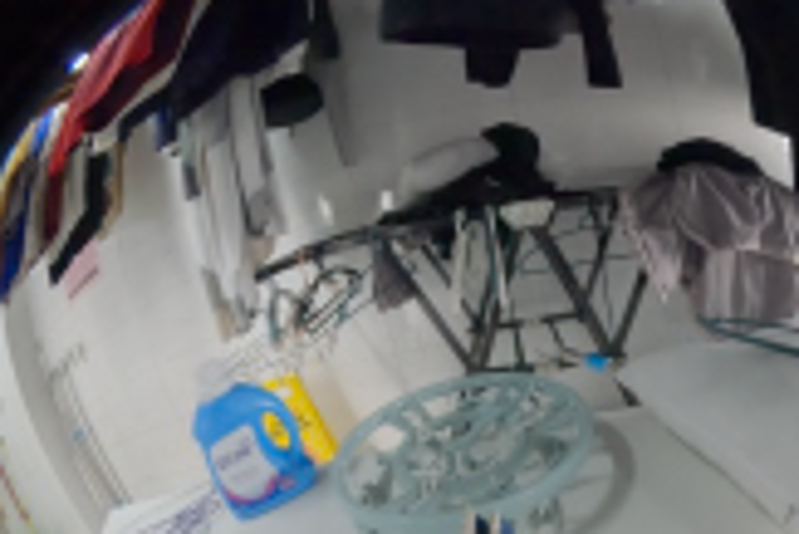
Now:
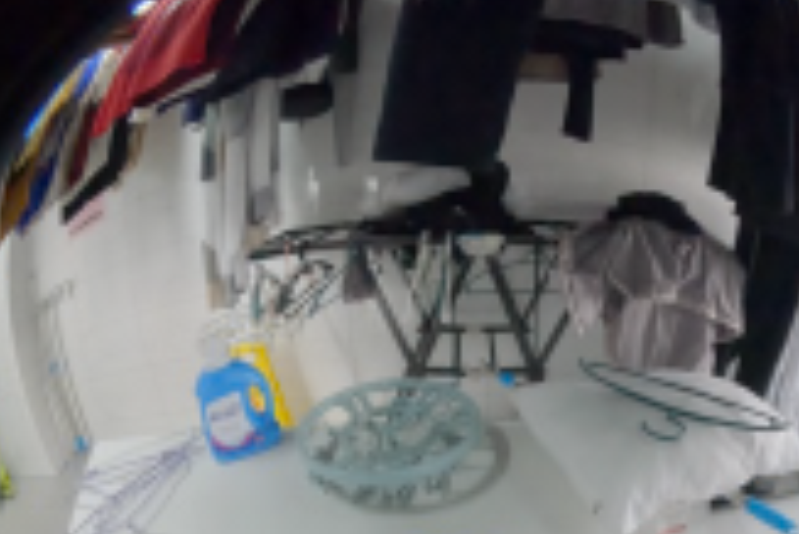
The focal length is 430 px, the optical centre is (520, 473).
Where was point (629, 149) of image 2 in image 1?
[655, 104]
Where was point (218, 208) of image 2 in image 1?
[210, 225]
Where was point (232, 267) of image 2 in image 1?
[238, 286]
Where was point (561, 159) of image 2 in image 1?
[590, 122]
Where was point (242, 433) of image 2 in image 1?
[263, 478]
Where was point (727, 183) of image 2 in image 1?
[773, 119]
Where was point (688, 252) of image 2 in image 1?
[758, 193]
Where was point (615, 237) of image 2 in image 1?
[678, 186]
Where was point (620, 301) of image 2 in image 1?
[700, 256]
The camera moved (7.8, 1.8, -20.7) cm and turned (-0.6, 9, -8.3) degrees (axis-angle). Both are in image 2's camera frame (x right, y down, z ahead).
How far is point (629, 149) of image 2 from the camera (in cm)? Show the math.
In image 1: (655, 104)
Lens distortion: too large to triangulate
Estimated depth ≈ 133.1 cm
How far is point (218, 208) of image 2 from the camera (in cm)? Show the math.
In image 1: (210, 225)
Lens distortion: too large to triangulate
Estimated depth ≈ 75.5 cm
